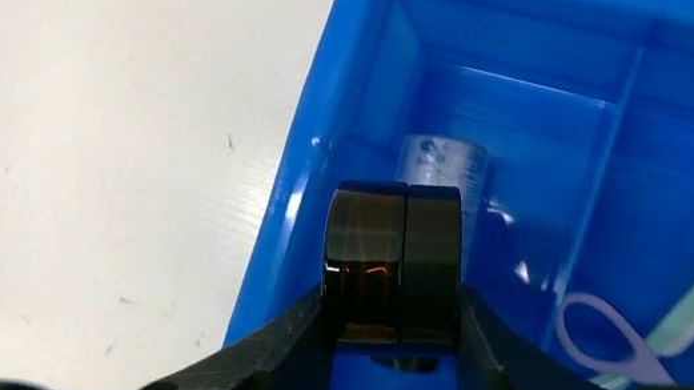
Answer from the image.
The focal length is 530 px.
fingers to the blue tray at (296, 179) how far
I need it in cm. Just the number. 5
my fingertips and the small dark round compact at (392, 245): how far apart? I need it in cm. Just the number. 3
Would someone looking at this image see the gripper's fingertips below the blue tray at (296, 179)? yes
